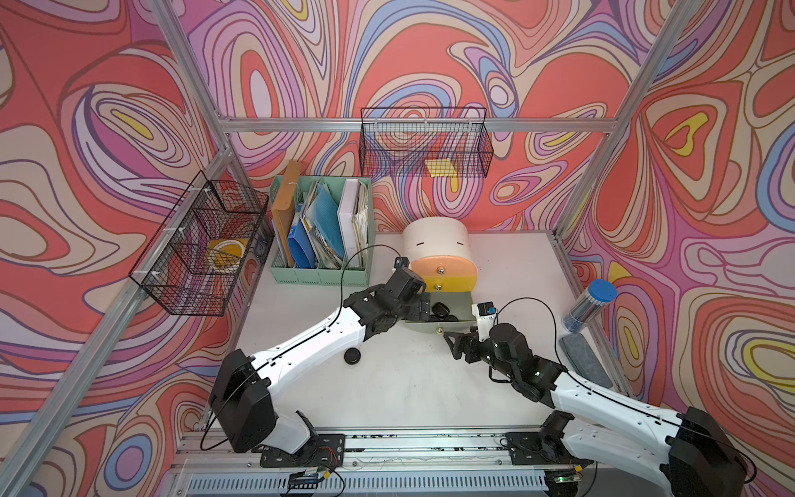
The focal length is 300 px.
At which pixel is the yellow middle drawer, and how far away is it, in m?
(437, 284), 0.899 m
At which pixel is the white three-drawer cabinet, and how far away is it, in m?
(441, 254), 0.830 m
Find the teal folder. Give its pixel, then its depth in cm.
(322, 206), 95.1 cm
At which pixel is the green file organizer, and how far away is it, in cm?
(314, 276), 102.5 cm
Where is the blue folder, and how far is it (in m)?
(299, 246), 0.932 m
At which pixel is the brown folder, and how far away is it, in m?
(283, 213), 0.832 m
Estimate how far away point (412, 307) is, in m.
0.72
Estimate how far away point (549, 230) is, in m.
1.27
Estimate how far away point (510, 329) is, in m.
0.64
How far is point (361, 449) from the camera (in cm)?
76.4
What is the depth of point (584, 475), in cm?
71.4
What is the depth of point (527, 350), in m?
0.63
